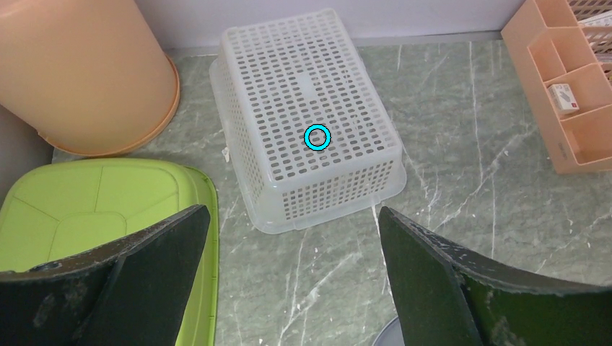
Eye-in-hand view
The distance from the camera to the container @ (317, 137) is 42.3 cm.
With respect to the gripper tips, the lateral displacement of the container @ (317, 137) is 2.1 cm to the right.
